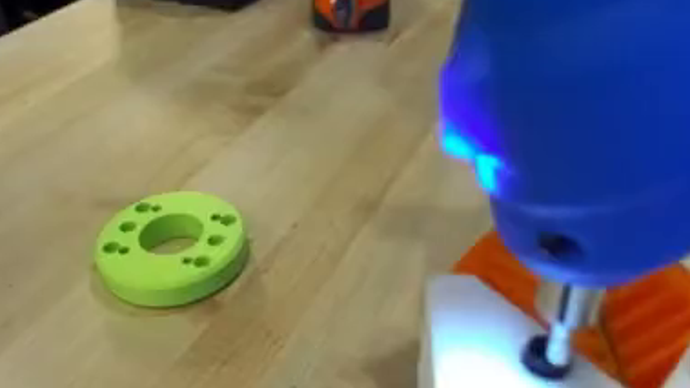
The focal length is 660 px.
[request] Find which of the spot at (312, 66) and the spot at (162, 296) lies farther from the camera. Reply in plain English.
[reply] The more distant is the spot at (312, 66).
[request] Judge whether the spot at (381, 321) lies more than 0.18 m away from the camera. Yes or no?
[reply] Yes.
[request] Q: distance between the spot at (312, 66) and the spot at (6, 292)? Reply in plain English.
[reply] Roughly 0.337 m.
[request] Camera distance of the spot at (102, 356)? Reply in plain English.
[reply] Estimated at 0.364 m.
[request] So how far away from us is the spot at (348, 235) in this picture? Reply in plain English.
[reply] Depth: 0.437 m.
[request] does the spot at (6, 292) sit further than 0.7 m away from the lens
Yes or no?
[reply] No.
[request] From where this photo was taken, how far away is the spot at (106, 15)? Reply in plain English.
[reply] It's roughly 0.737 m from the lens.
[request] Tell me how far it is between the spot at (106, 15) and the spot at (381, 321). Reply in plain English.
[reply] Straight line: 0.525 m.
